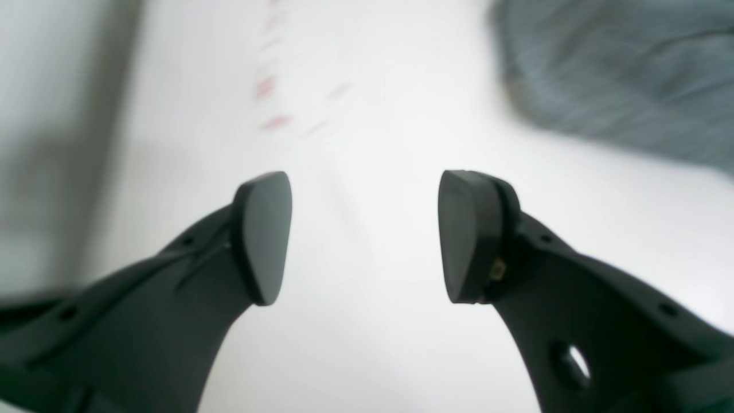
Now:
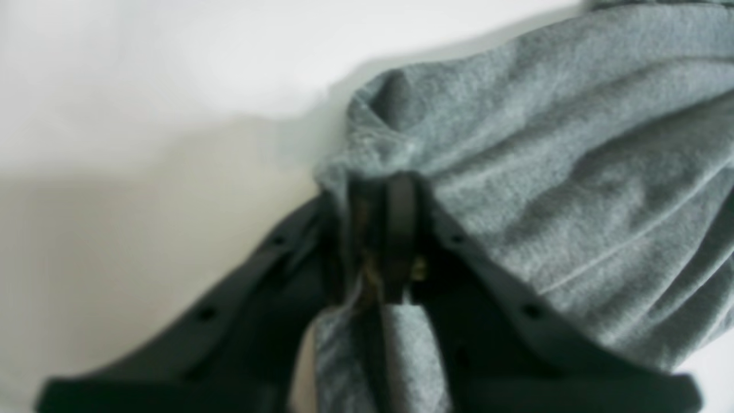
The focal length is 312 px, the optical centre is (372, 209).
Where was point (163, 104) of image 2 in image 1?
[339, 238]
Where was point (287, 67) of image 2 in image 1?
[383, 220]
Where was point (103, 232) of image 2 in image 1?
[319, 286]
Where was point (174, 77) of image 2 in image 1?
[343, 228]
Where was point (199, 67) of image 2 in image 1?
[351, 223]
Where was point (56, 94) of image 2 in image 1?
[307, 237]
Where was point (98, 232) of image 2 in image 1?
[317, 286]
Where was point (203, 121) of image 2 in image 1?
[353, 244]
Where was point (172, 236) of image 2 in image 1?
[341, 288]
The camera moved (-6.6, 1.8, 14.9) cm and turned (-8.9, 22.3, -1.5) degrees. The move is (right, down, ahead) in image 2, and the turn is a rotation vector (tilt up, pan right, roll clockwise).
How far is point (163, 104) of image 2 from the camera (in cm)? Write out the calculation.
Same point in image 1: (339, 238)
Lens distortion: small
Without the rotation = (339, 238) rotated by (8.9, -22.3, 1.5) degrees = (204, 187)
Shift in y = 187 − 104 = 83 px
Pixels from centre = 187 − 209 = -22 px
Depth = (focal length × move down − pixels from centre × move ahead) ÷ shift = (312 × 1.8 − (-22) × 14.9) ÷ 83 = (561.6 − (-327.8)) ÷ 83 = 889.4 ÷ 83 = 10.7 cm
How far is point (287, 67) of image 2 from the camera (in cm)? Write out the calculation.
Same point in image 1: (383, 220)
Lens distortion: small
Without the rotation = (383, 220) rotated by (8.9, -22.3, 1.5) degrees = (256, 168)
Shift in y = 168 − 67 = 101 px
Pixels from centre = 168 − 209 = -41 px
Depth = (focal length × move down − pixels from centre × move ahead) ÷ shift = (312 × 1.8 − (-41) × 14.9) ÷ 101 = (561.6 − (-610.9)) ÷ 101 = 1172.5 ÷ 101 = 11.6 cm
